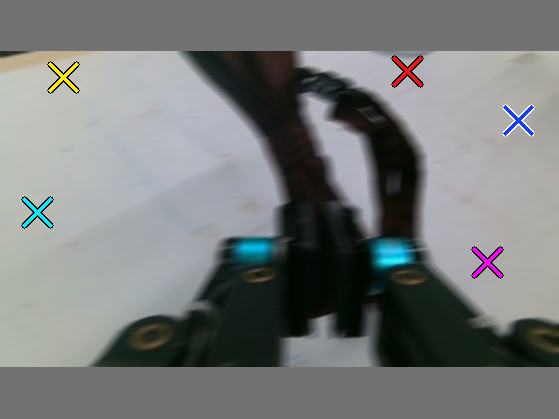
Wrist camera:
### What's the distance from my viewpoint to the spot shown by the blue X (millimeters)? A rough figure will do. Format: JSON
{"value_mm": 329}

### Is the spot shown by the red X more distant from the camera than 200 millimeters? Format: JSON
{"value": true}

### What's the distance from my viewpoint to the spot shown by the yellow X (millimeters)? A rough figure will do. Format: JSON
{"value_mm": 294}

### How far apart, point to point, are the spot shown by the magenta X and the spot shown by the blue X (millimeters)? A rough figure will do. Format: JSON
{"value_mm": 212}

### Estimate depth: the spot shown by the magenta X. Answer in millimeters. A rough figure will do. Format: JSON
{"value_mm": 211}

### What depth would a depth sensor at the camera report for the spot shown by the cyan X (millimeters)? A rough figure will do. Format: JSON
{"value_mm": 202}

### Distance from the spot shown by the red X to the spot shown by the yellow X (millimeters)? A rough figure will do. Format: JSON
{"value_mm": 371}

